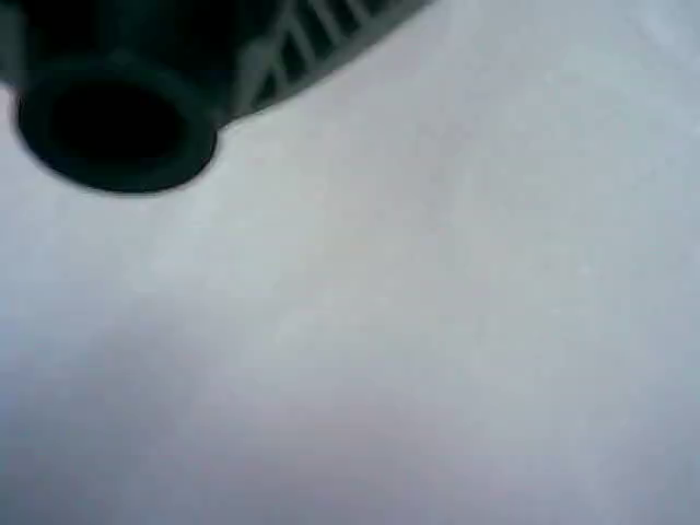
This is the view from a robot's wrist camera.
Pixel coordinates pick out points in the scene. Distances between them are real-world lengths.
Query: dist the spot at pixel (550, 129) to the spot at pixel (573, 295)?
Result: 64 mm.
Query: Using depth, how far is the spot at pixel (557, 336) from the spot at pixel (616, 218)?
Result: 51 mm.
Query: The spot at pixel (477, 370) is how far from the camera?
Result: 200 mm.
